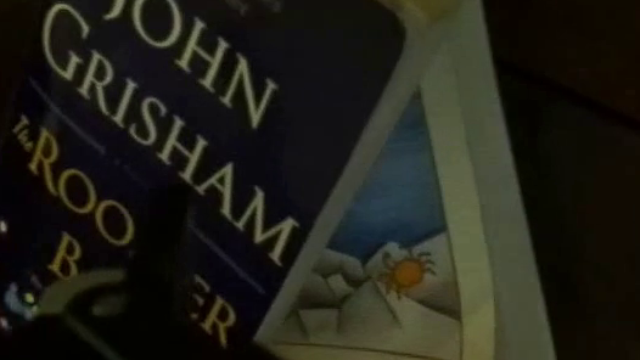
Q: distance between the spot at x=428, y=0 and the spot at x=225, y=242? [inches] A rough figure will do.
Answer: 3 inches
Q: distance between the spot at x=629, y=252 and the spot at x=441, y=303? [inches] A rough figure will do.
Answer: 2 inches
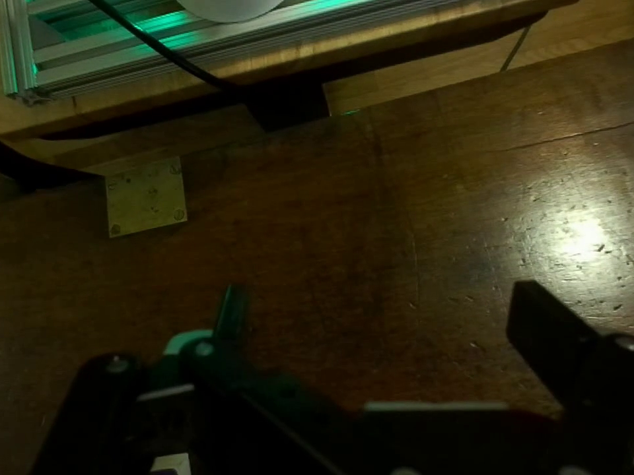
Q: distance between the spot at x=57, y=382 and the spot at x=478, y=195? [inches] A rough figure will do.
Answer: 16 inches
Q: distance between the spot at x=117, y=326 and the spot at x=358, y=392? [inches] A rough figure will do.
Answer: 9 inches
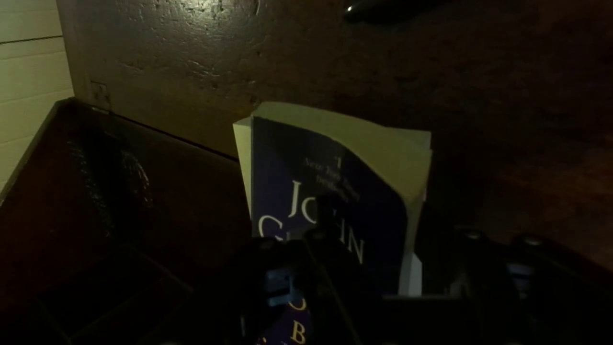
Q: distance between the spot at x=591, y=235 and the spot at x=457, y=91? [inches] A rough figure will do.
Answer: 3 inches
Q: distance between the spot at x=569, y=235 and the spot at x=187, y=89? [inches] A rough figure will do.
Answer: 11 inches
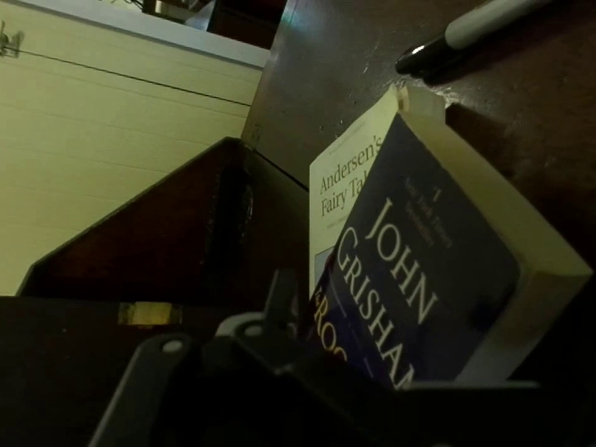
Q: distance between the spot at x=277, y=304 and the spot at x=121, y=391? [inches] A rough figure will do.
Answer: 2 inches
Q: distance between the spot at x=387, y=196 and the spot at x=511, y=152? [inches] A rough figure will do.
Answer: 3 inches
